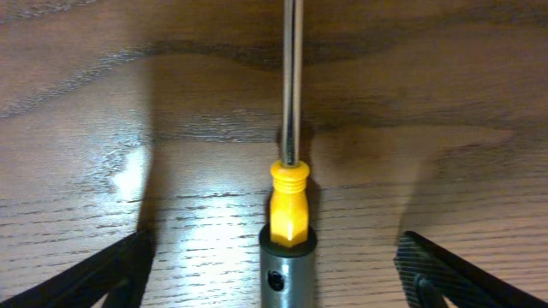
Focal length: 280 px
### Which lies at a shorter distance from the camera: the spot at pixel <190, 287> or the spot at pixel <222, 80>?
spot at pixel <222, 80>

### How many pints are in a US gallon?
There are 8 pints in a US gallon.

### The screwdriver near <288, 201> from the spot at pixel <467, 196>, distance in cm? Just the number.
6.4

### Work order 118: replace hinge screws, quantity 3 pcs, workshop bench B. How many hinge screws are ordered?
3 pcs

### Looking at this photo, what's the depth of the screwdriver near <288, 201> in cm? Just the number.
7.7

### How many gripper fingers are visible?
Two

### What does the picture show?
A screwdriver with a metal shaft and a yellow and dark grey handle lies on a wooden surface, with two dark gripper fingers at the bottom edge.

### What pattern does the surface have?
Wood grain

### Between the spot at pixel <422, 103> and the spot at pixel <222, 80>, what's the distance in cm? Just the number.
5.7

